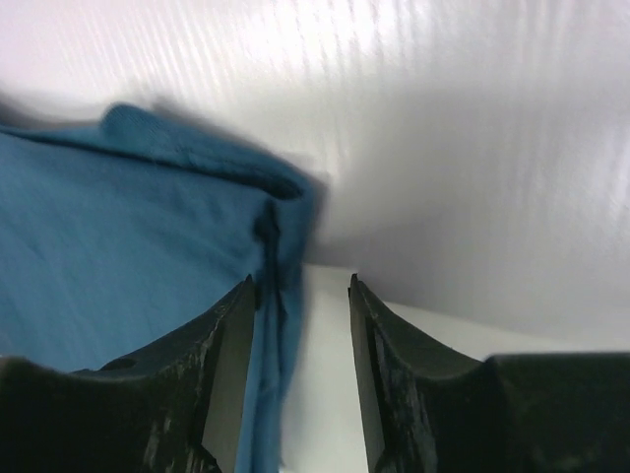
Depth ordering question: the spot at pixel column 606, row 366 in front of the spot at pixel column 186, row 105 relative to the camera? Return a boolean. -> true
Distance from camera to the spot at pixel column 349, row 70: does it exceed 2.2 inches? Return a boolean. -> true
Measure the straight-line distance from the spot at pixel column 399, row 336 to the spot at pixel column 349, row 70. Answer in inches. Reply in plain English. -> About 2.9 inches apart.
